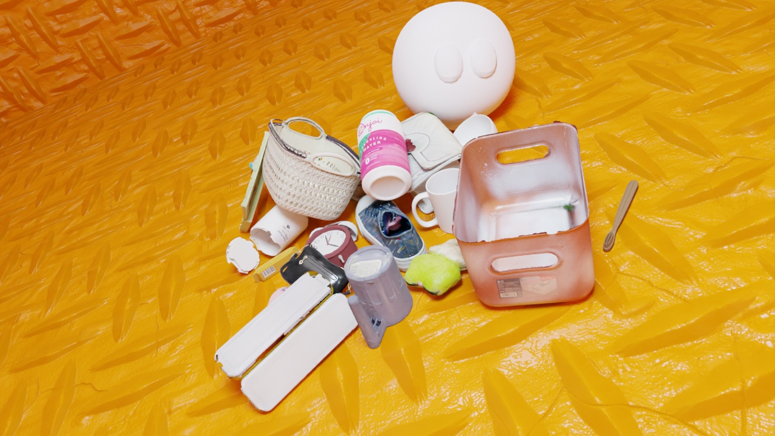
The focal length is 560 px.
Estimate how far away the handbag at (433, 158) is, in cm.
108.8
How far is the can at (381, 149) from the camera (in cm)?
101.9
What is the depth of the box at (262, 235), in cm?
109.1
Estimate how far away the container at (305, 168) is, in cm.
111.0
